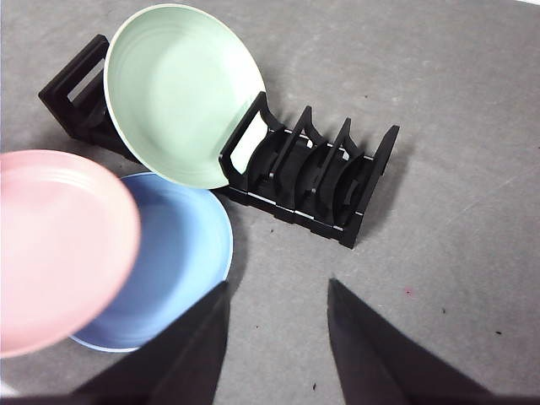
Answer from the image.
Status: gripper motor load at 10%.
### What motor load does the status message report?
The gripper motor load is reported as 10%.

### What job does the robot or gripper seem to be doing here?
It seems to be putting plates into a rack.

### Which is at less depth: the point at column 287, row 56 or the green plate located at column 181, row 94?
the green plate located at column 181, row 94

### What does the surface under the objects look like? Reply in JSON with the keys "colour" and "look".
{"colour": "grey", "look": "flat and speckled"}

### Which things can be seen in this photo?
Three pastel plates, a black slotted rack and the dark fingers of a gripper are in view.

